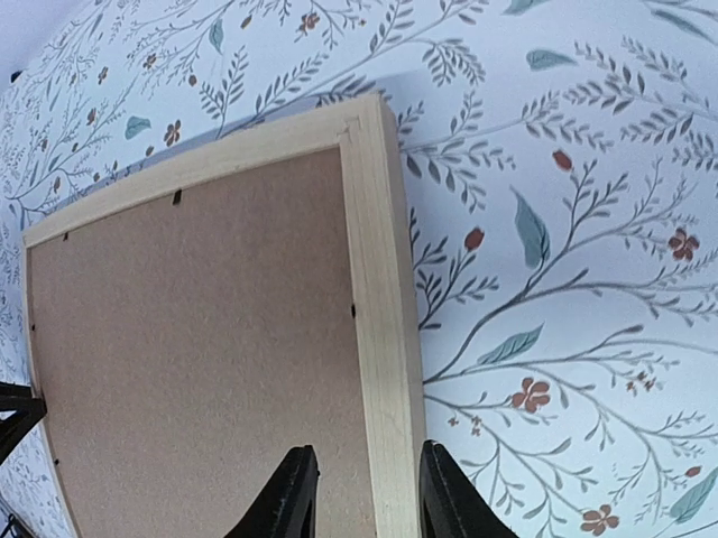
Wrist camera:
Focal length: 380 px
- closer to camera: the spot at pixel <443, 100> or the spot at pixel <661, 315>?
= spot at pixel <661, 315>
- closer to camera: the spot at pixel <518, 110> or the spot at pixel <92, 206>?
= spot at pixel <518, 110>
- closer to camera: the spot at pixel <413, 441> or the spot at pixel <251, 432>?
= spot at pixel <413, 441>
